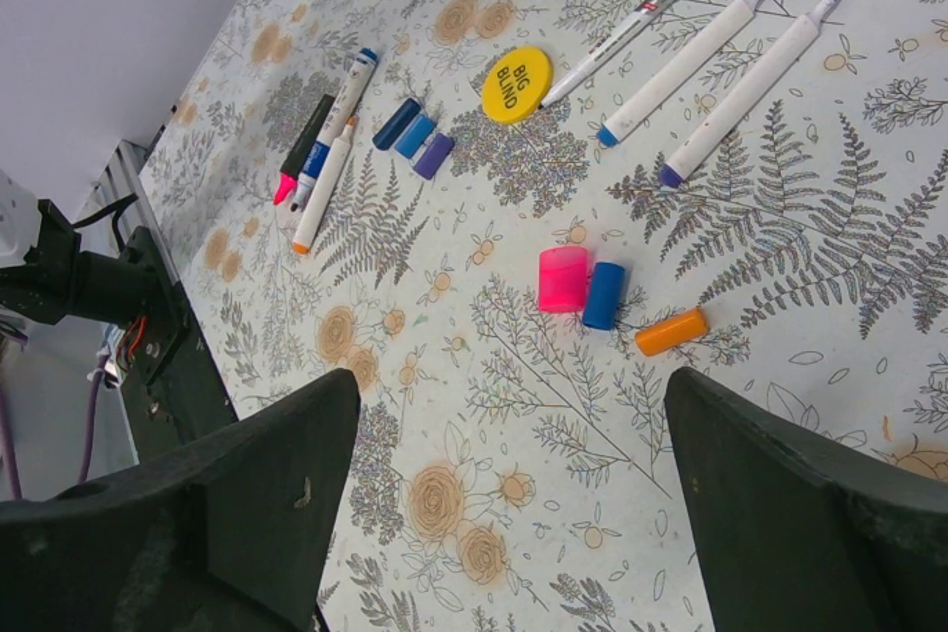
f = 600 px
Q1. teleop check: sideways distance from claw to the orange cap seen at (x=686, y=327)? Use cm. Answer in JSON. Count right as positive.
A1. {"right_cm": 7.5}

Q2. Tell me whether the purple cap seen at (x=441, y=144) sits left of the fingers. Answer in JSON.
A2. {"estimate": true}

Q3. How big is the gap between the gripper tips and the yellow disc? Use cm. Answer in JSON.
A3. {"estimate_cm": 26.5}

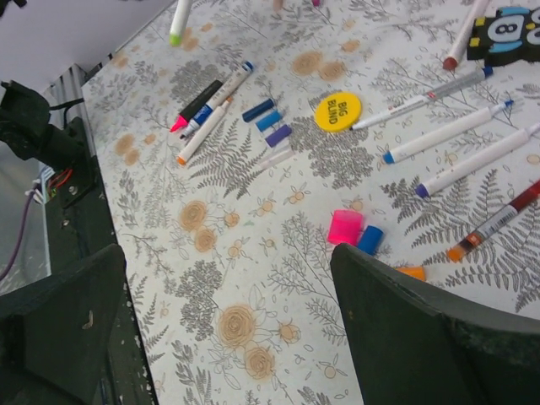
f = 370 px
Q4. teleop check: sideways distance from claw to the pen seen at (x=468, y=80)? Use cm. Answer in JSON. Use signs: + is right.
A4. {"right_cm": 22.4}

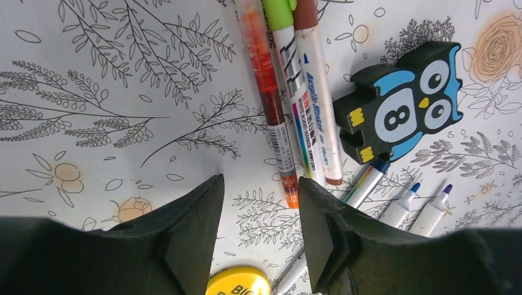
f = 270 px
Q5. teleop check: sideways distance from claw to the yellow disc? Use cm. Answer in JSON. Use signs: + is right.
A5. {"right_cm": -1.3}

